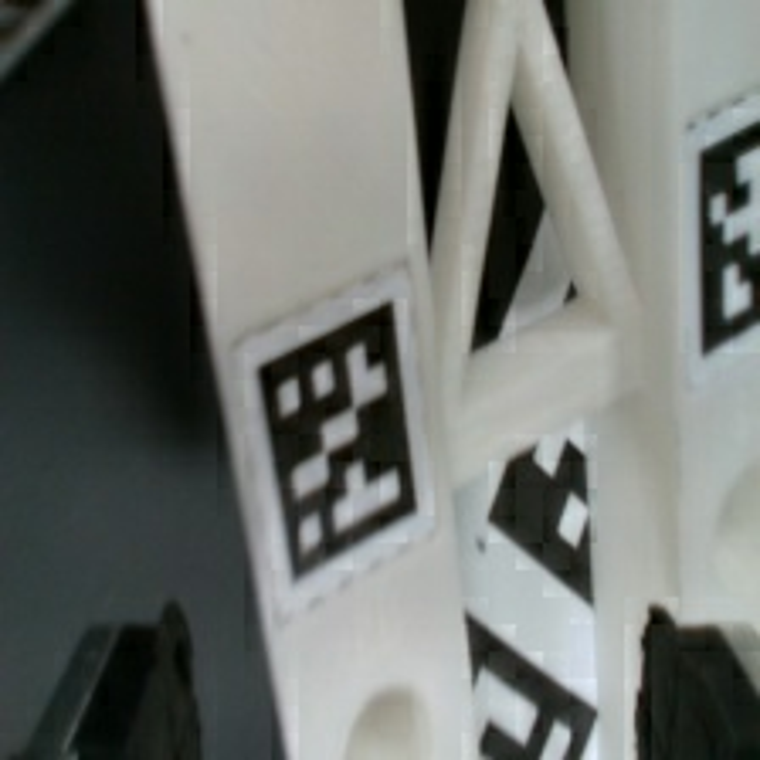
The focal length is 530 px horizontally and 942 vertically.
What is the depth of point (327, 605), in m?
0.08
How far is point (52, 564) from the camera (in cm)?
10.0
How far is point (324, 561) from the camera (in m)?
0.08
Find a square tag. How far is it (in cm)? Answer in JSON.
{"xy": [334, 391], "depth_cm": 7.6}
